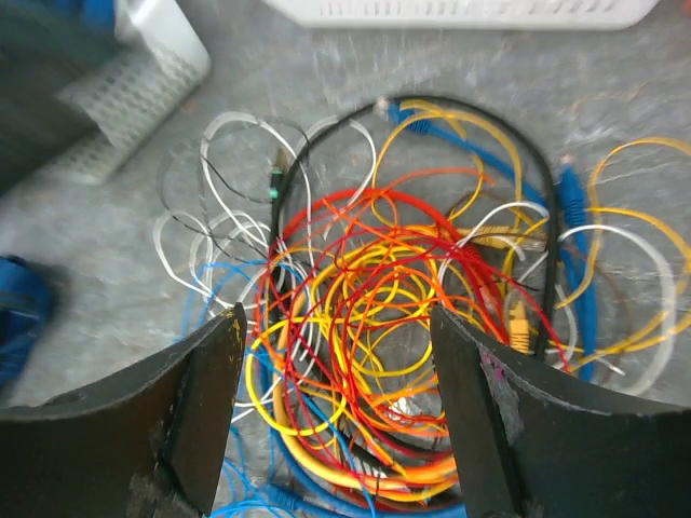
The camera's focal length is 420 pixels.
1. Work out which of the spot at (225, 438) and the spot at (445, 160) is closer to the camera.
The spot at (225, 438).
2. I want the one farther from the camera, the spot at (369, 421) or the spot at (161, 372).
The spot at (369, 421).
3. Report the depth value at the spot at (576, 168). No need to be exact.
Around 10 inches.
4. Given the spot at (279, 292) and the spot at (432, 239), return the one farther from the camera.
The spot at (279, 292).
5. Work out how far the spot at (225, 438) is from the spot at (445, 160). No need to be exact.
Around 9 inches.
6. Using depth, how far is the spot at (369, 421) from the spot at (576, 168)? No need to be exact.
Around 8 inches.
